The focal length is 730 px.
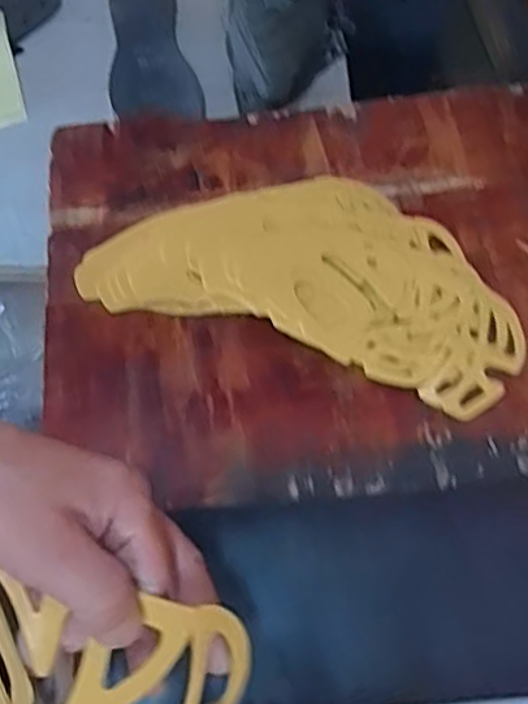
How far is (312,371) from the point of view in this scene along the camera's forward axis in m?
0.58

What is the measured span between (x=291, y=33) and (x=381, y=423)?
0.43m

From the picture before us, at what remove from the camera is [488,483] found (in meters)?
0.56

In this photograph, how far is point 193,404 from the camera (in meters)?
0.57

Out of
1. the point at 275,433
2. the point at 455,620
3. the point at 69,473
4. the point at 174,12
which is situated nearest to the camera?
the point at 69,473

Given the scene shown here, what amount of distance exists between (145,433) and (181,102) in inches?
18.20

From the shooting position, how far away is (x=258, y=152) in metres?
0.67

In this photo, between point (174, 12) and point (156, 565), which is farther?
point (174, 12)

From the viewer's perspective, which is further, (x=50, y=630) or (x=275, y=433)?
(x=275, y=433)

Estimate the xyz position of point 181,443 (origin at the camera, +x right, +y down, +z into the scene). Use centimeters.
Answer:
(-6.3, 6.6, 55.7)

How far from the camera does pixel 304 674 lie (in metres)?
0.50

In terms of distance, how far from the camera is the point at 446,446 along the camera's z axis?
56.9 cm

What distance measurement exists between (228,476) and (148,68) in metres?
0.54

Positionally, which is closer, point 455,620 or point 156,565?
point 156,565

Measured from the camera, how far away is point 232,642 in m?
0.37

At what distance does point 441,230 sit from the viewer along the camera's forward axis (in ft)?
2.09

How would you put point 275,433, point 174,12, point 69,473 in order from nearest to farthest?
1. point 69,473
2. point 275,433
3. point 174,12

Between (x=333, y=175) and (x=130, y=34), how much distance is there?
0.40m

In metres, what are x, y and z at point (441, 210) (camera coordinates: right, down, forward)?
(0.155, -0.127, 0.652)

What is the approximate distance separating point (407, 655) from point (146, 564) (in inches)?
9.23

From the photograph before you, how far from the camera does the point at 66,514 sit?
12.54 inches

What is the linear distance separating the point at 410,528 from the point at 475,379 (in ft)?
0.41

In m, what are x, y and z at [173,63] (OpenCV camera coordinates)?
(-0.114, -0.368, 0.881)
